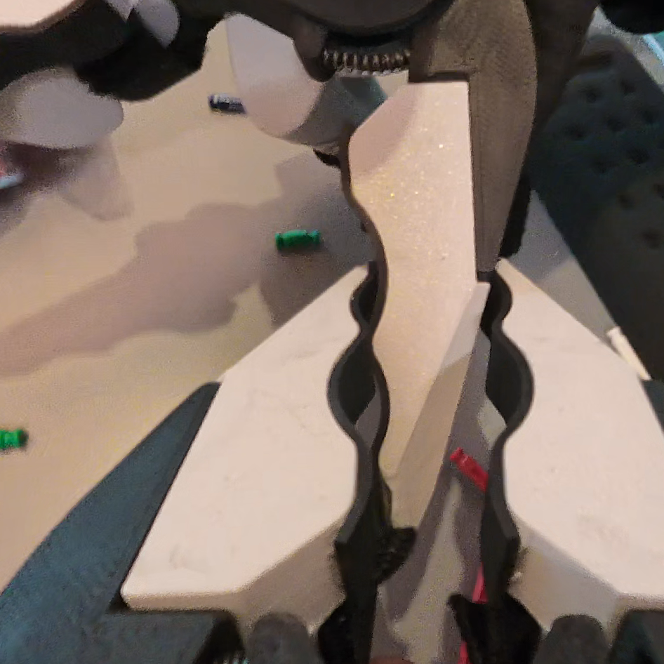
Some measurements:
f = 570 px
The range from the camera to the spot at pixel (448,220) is 11 cm.
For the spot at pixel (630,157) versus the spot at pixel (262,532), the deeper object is the spot at pixel (630,157).
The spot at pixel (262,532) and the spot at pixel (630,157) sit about 26 cm from each other.
